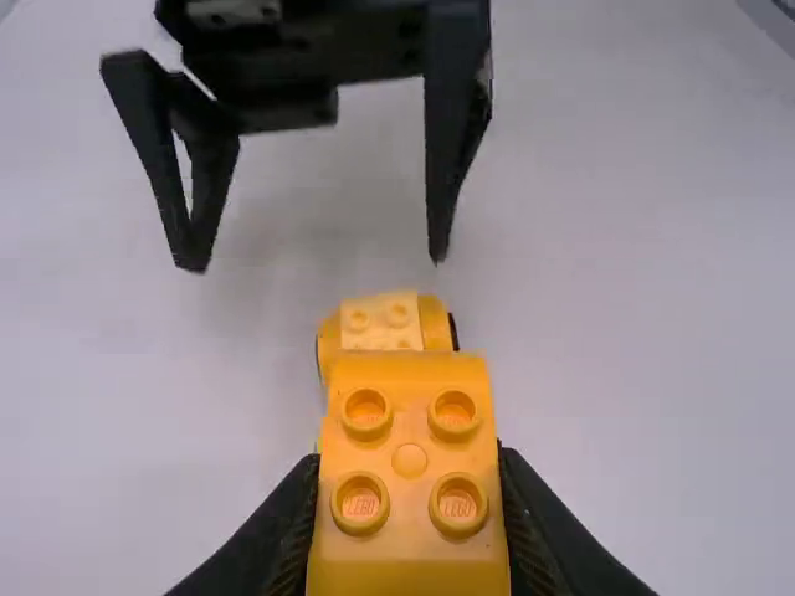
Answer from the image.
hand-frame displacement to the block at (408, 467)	1 mm to the left, 11 mm up, 8 mm back.
